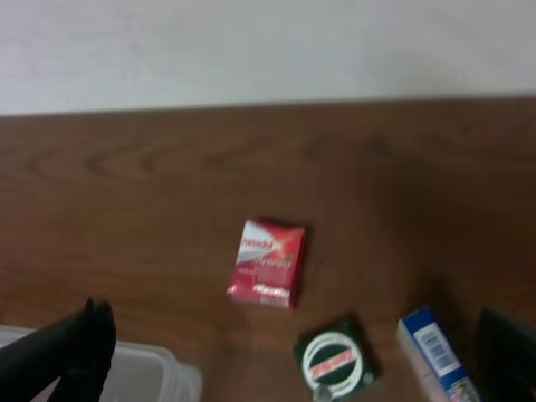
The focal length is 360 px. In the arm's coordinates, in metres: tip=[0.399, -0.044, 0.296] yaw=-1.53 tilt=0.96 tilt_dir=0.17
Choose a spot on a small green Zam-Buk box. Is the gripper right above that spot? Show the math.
Small green Zam-Buk box: pixel (337, 370)
Going straight down, the gripper lands at: (347, 385)
Gap right in the image ~ -0.008 m
Gap up in the image ~ 0.013 m
Image right, in the arm's axes = (cos(yaw), sin(yaw)) = (cos(-1.53), sin(-1.53)) = (0.041, -0.999)
Image up, in the arm's axes = (-sin(yaw), cos(yaw)) = (0.999, 0.041)
Move = gap right * image right + gap up * image up = -0.008 * (0.041, -0.999) + 0.013 * (0.999, 0.041) = (0.013, 0.009) m
New position = tip + move = (0.399, -0.044) + (0.013, 0.009) = (0.412, -0.035) m
Distance to move = sqrt(0.013**2 + 0.009**2) = 0.016 m
Lined up (within 0.02 m)? 0.016 < 0.02, so yes
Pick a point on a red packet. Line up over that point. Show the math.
Red packet: pixel (264, 284)
Going straight down, the gripper lands at: (347, 385)
Gap right in the image ~ -0.081 m
Gap up in the image ~ 0.096 m
Image right, in the arm's axes = (cos(yaw), sin(yaw)) = (cos(-1.53), sin(-1.53)) = (0.041, -0.999)
Image up, in the arm's axes = (-sin(yaw), cos(yaw)) = (0.999, 0.041)
Move = gap right * image right + gap up * image up = -0.081 * (0.041, -0.999) + 0.096 * (0.999, 0.041) = (0.093, 0.085) m
New position = tip + move = (0.399, -0.044) + (0.093, 0.085) = (0.492, 0.041) m
Distance to move = sqrt(0.093**2 + 0.085**2) = 0.126 m
Already lined up (within 0.02 m)? 0.126 >= 0.02, so no
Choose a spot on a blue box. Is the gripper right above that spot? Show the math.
Blue box: pixel (444, 379)
Going straight down, the gripper lands at: (347, 385)
Gap right in the image ~ 0.074 m
Gap up in the image ~ 0.000 m
Image right, in the arm's axes = (cos(yaw), sin(yaw)) = (cos(-1.53), sin(-1.53)) = (0.041, -0.999)
Image up, in the arm's axes = (-sin(yaw), cos(yaw)) = (0.999, 0.041)
Move = gap right * image right + gap up * image up = 0.074 * (0.041, -0.999) + 0.000 * (0.999, 0.041) = (0.003, -0.074) m
New position = tip + move = (0.399, -0.044) + (0.003, -0.074) = (0.402, -0.118) m
Distance to move = sqrt(0.003**2 + (-0.074)**2) = 0.074 m
Lined up (within 0.02 m)? 0.074 >= 0.02, so no
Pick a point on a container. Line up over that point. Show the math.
Container: pixel (149, 379)
Going straight down, the gripper lands at: (347, 385)
Gap right in the image ~ -0.212 m
Gap up in the image ~ 0.007 m
Image right, in the arm's axes = (cos(yaw), sin(yaw)) = (cos(-1.53), sin(-1.53)) = (0.041, -0.999)
Image up, in the arm's axes = (-sin(yaw), cos(yaw)) = (0.999, 0.041)
Move = gap right * image right + gap up * image up = -0.212 * (0.041, -0.999) + 0.007 * (0.999, 0.041) = (-0.002, 0.212) m
New position = tip + move = (0.399, -0.044) + (-0.002, 0.212) = (0.397, 0.168) m
Distance to move = sqrt((-0.002)**2 + 0.212**2) = 0.212 m
Already lined up (within 0.02 m)? 0.212 >= 0.02, so no
